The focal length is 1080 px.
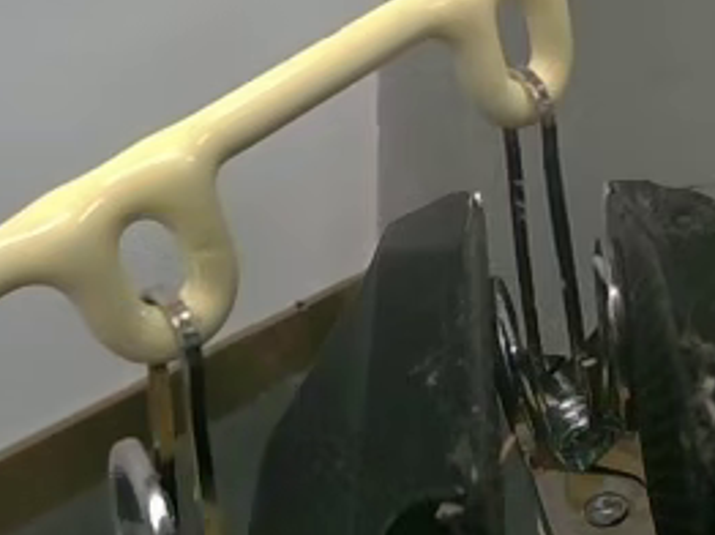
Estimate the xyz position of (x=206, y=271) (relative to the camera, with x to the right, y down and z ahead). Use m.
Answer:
(-0.013, 0.000, 0.101)

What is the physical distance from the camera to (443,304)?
0.081 m

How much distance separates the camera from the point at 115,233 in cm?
9.5

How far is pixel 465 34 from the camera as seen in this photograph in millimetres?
100

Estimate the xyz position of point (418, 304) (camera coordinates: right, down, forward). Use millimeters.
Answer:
(5, 3, 82)

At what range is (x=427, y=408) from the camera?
0.233 ft

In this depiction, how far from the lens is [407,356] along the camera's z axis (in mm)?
76

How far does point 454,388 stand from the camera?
0.236 feet

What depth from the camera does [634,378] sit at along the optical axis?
79 mm

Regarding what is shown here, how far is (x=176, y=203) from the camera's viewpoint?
0.096 m

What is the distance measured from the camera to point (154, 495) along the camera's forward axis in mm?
122

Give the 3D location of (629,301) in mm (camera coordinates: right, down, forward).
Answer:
(22, 3, 84)
